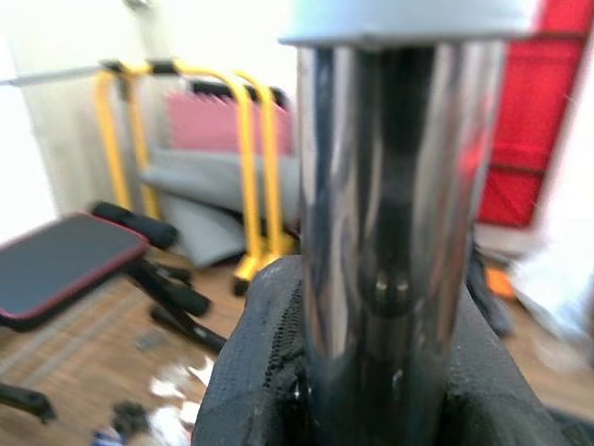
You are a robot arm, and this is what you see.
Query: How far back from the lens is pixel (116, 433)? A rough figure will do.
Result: 90cm from the camera.
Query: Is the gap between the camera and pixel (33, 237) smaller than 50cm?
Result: no
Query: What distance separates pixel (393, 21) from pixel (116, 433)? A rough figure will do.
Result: About 105cm apart.
